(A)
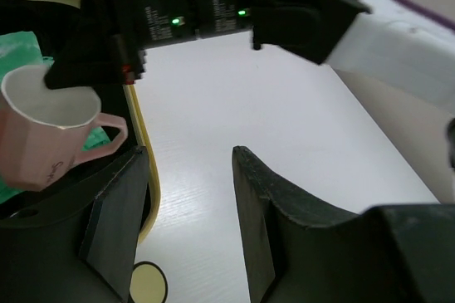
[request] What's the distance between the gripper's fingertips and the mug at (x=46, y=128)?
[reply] 162 millimeters
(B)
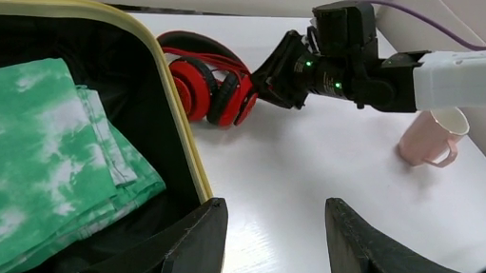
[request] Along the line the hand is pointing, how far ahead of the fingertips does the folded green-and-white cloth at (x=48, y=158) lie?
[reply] 156 millimeters
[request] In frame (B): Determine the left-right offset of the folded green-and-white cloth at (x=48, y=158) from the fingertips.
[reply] left 234 millimeters
